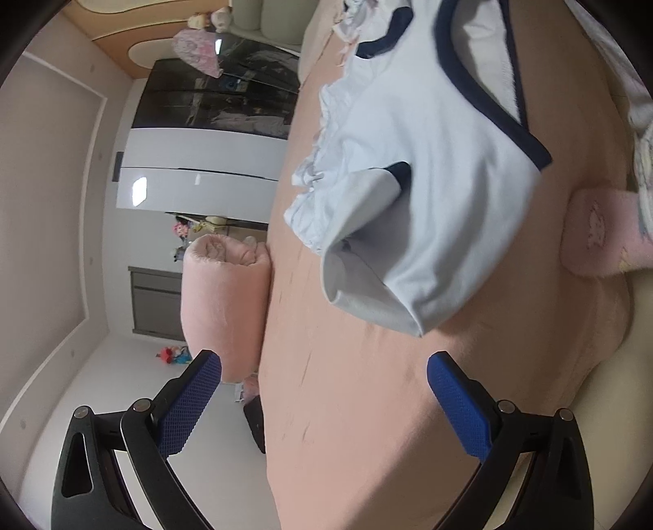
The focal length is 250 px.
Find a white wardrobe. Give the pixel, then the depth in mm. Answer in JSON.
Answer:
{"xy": [204, 179], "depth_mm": 1832}

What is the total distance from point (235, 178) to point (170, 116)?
94.8 centimetres

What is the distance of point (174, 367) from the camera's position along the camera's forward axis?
7.716ft

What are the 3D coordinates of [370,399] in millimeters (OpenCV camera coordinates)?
(37, 96, 184)

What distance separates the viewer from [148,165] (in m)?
1.638

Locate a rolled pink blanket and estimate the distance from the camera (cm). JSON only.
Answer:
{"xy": [225, 302], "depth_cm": 86.6}

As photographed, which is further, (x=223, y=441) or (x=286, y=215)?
(x=223, y=441)

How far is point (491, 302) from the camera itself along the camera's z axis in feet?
0.346

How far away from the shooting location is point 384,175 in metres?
0.138

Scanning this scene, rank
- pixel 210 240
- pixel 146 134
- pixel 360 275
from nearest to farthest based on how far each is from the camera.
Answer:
pixel 360 275, pixel 210 240, pixel 146 134

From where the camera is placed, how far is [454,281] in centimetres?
10.7

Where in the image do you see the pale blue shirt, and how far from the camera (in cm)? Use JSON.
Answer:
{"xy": [429, 211], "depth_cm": 11.4}

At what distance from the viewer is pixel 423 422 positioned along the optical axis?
0.126 meters

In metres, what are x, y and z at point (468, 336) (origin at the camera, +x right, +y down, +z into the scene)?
(0.076, 0.030, 0.115)

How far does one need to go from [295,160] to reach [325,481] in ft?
2.915

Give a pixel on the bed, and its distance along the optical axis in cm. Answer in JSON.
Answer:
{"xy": [367, 408], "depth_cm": 18.5}

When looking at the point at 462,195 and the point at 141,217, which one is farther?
the point at 141,217

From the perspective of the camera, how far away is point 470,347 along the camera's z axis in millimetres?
113

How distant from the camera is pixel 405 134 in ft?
0.466

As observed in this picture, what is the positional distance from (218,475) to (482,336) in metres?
2.099
